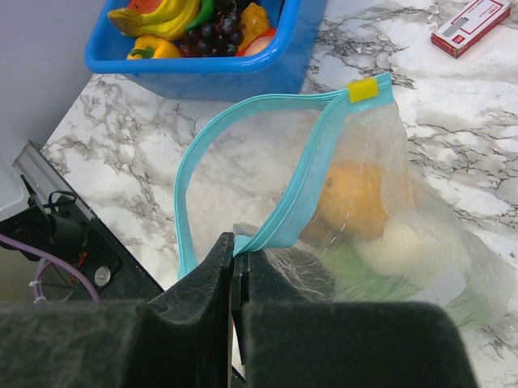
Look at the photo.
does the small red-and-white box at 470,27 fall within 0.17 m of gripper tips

nope

